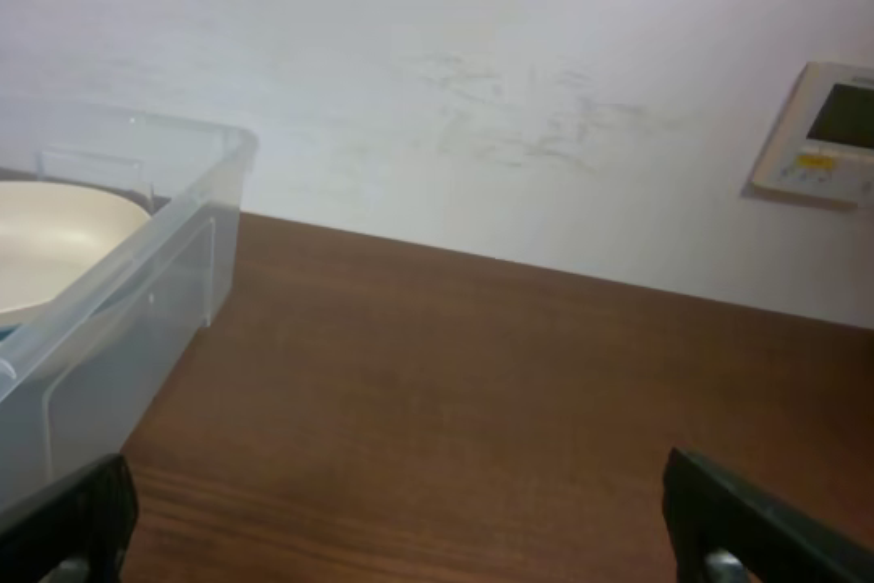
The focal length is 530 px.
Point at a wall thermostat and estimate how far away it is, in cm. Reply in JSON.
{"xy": [835, 154], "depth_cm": 54.1}
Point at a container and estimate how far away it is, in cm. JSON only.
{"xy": [41, 410], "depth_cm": 20.1}
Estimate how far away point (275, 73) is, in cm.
56.2
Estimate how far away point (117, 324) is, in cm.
25.0
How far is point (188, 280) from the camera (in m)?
0.347
